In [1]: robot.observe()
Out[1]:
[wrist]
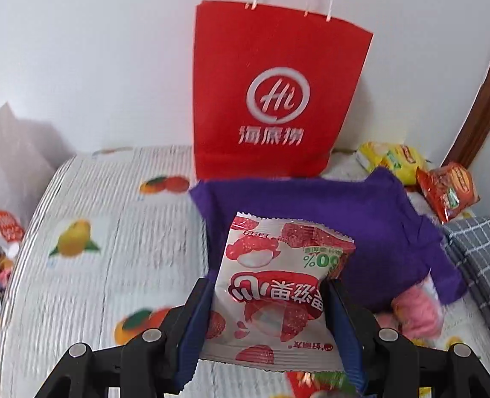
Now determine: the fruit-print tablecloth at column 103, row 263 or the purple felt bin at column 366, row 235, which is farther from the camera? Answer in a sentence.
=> Between the fruit-print tablecloth at column 103, row 263 and the purple felt bin at column 366, row 235, the more distant from the lens is the purple felt bin.
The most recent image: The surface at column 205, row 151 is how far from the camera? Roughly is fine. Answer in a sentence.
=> Looking through the camera, the surface at column 205, row 151 is about 391 millimetres away.
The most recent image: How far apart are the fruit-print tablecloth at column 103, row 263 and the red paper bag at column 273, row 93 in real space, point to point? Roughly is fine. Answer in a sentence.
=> Taking depth into account, the fruit-print tablecloth at column 103, row 263 and the red paper bag at column 273, row 93 are 310 millimetres apart.
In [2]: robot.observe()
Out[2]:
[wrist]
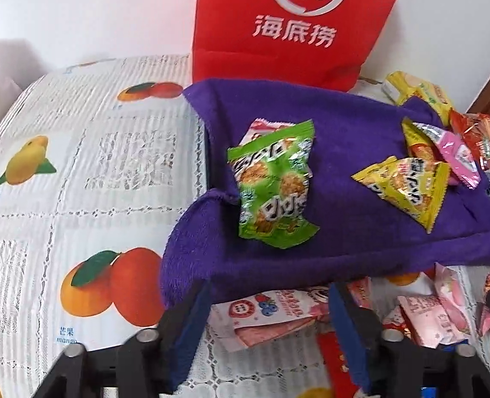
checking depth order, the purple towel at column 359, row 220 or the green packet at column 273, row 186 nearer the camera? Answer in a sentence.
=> Comparing how far the purple towel at column 359, row 220 and the green packet at column 273, row 186 are from the camera, the nearer is the green packet.
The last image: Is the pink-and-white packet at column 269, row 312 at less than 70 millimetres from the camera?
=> no
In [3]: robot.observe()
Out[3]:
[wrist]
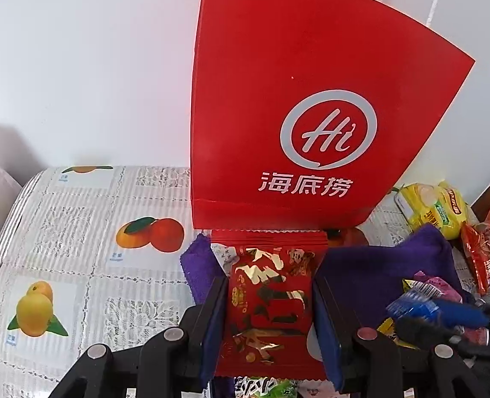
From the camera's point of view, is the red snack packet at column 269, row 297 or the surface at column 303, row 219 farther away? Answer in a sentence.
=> Given the surface at column 303, row 219 and the red snack packet at column 269, row 297, the farther one from the lens is the surface at column 303, row 219.
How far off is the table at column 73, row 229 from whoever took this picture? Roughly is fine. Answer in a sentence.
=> The estimated depth of the table at column 73, row 229 from the camera is 274 millimetres.
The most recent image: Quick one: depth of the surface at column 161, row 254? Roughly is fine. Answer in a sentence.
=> The surface at column 161, row 254 has a depth from the camera of 274 millimetres.
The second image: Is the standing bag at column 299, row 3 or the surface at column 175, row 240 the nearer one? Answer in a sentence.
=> Between the standing bag at column 299, row 3 and the surface at column 175, row 240, the one more in the foreground is the surface at column 175, row 240.
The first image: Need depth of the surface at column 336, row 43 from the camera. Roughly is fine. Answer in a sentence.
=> The picture puts the surface at column 336, row 43 at a depth of 278 millimetres.
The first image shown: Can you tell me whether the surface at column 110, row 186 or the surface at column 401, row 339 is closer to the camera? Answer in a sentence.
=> Of the surface at column 110, row 186 and the surface at column 401, row 339, the shallower in depth is the surface at column 401, row 339.
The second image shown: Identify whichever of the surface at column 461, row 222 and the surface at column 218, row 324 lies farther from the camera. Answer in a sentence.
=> As for the surface at column 461, row 222 and the surface at column 218, row 324, the farther away is the surface at column 461, row 222.
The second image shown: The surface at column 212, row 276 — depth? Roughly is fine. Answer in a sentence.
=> The depth of the surface at column 212, row 276 is 131 millimetres.
